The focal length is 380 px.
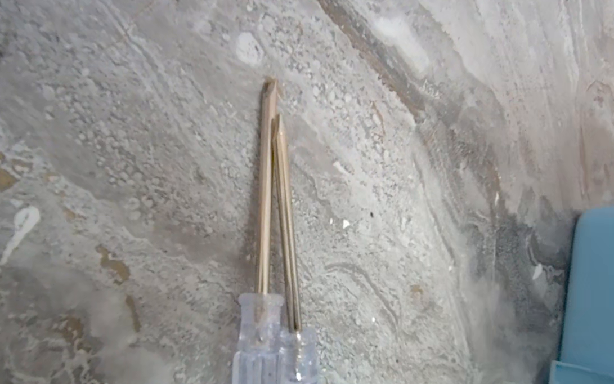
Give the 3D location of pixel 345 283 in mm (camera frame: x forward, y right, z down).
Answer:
(155, 16, 36)

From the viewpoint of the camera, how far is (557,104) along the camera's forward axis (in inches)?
10.61

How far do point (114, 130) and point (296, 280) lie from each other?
0.076 meters

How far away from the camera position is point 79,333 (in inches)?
3.93

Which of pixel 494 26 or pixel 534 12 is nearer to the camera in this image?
pixel 494 26

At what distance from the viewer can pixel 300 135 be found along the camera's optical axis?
15.0 cm

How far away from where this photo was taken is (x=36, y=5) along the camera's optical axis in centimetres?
10.6

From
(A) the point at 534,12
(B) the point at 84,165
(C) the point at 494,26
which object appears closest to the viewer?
(B) the point at 84,165

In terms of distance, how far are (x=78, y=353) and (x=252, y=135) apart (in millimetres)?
85

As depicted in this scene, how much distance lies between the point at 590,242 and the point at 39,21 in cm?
30.9

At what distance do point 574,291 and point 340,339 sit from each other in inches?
7.73

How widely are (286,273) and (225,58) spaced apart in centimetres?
7.3

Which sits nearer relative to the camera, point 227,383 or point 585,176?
point 227,383

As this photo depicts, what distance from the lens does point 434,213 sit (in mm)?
190

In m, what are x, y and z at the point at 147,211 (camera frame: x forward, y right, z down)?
(0.115, -0.049, 0.006)

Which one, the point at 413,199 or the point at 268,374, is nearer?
the point at 268,374

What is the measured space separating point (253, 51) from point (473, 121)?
0.130m

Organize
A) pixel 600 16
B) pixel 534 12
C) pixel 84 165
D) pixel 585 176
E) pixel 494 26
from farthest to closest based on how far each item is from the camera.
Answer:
pixel 600 16, pixel 585 176, pixel 534 12, pixel 494 26, pixel 84 165

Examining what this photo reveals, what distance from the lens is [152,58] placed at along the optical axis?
0.122m

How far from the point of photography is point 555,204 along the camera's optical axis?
0.857 feet

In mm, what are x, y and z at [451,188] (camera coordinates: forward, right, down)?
(200, 73, 0)

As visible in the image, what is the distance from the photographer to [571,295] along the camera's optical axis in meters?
0.255

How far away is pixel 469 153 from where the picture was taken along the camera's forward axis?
21.0cm
